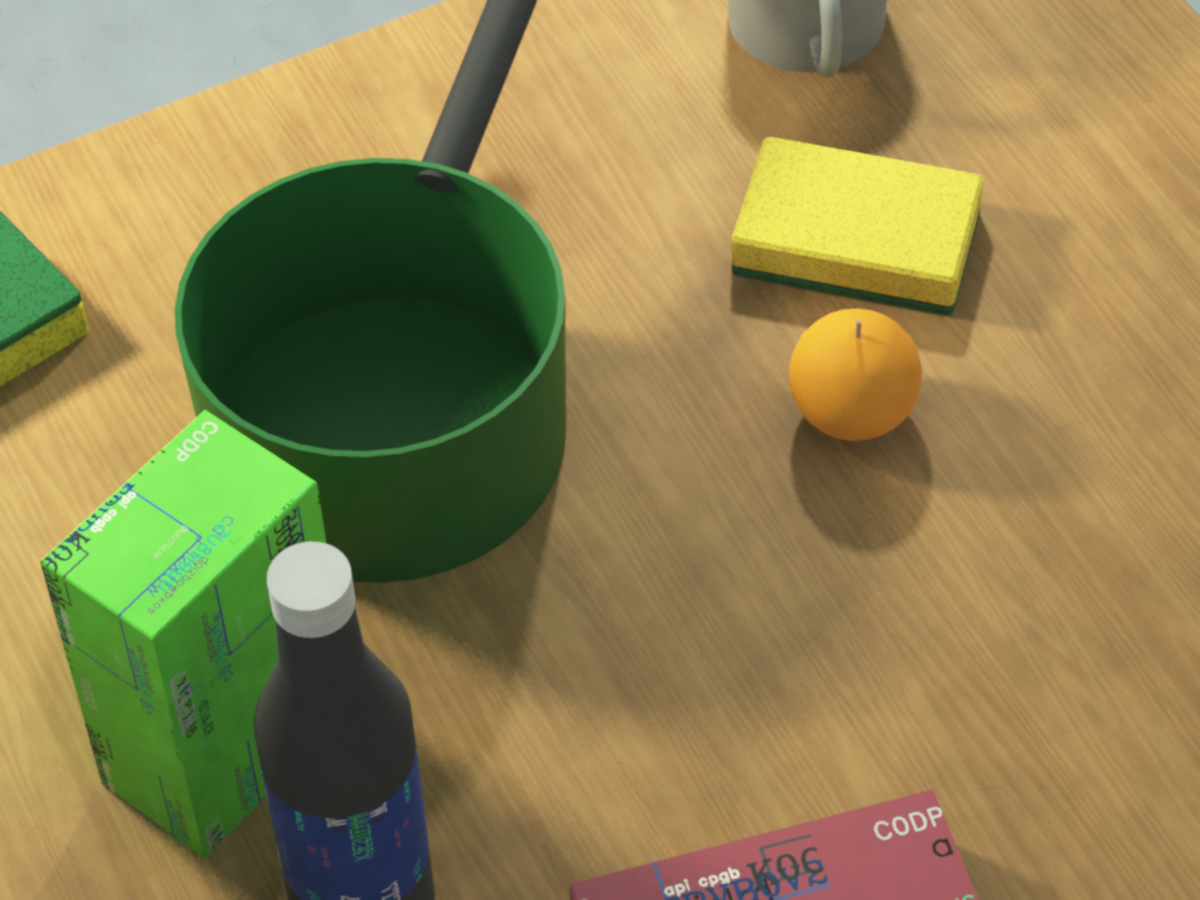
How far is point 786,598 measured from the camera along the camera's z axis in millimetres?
1410

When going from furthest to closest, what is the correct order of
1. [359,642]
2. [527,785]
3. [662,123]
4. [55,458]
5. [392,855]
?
1. [662,123]
2. [55,458]
3. [527,785]
4. [392,855]
5. [359,642]

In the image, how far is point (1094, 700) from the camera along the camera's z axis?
4.507 ft

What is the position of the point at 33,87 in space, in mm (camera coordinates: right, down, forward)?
(-485, -311, 2751)

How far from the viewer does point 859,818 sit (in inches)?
51.44

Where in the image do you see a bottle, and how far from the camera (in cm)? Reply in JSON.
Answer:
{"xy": [337, 745], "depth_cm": 118.5}

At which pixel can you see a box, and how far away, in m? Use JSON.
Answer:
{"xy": [181, 624], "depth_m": 1.220}

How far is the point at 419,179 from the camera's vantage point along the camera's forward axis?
1.449 m

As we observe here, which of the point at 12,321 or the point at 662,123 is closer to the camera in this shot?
the point at 12,321

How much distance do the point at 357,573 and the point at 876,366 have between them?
0.247m

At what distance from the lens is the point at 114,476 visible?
4.789 ft

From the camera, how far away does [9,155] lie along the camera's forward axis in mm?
2703

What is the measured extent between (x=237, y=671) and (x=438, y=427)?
22.6 centimetres

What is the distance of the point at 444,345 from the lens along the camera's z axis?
1.497 metres

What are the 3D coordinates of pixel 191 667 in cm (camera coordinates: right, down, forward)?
(-15.8, 8.4, 124.3)

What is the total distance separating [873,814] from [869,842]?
0.013m

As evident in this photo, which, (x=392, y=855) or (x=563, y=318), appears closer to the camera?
(x=392, y=855)

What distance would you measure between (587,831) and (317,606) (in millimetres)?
252

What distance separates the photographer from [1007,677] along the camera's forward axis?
4.534ft
